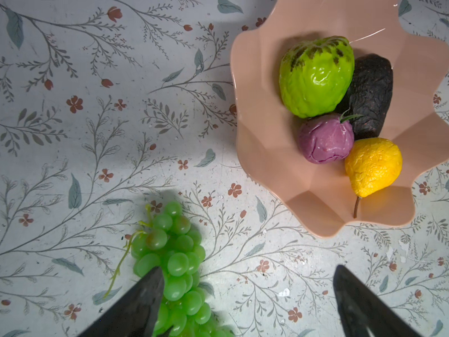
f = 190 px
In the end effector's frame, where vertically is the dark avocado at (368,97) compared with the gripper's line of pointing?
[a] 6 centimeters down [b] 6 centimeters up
b
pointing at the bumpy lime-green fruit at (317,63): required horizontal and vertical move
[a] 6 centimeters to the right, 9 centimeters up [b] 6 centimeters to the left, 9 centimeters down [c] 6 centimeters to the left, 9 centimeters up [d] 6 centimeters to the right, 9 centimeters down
a
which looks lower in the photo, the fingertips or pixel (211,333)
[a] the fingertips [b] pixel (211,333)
b
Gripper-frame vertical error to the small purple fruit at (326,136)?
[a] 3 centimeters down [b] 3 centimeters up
b
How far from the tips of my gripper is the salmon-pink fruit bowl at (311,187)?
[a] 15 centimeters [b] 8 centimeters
a
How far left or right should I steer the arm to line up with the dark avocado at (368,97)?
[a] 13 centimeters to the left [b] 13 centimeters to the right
b
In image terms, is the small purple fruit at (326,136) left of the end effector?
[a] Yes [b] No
b
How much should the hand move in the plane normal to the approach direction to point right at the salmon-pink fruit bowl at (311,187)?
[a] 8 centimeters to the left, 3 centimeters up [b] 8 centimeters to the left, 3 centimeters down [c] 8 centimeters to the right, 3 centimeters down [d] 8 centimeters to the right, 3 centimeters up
c
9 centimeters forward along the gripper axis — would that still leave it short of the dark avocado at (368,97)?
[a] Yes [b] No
a
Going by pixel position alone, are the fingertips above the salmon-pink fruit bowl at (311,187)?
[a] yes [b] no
b
